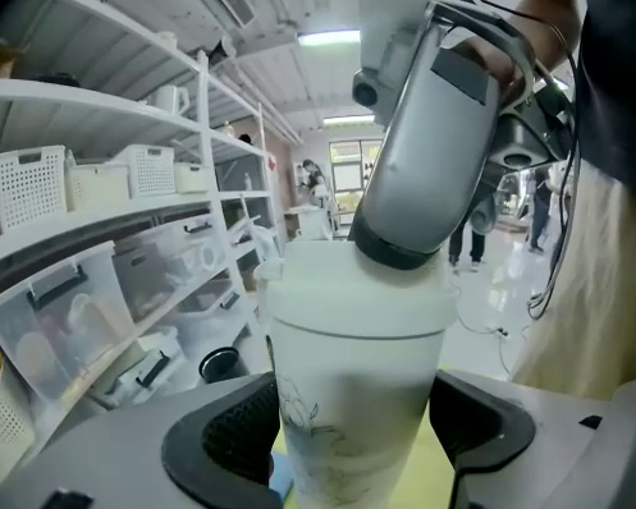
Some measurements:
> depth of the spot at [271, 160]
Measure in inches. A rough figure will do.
90in
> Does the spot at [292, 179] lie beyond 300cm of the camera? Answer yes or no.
yes
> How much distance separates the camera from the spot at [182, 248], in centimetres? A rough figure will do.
84cm
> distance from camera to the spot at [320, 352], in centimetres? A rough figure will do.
6cm
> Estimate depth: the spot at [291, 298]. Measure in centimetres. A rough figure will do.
7cm
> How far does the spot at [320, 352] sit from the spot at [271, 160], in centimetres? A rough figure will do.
259cm
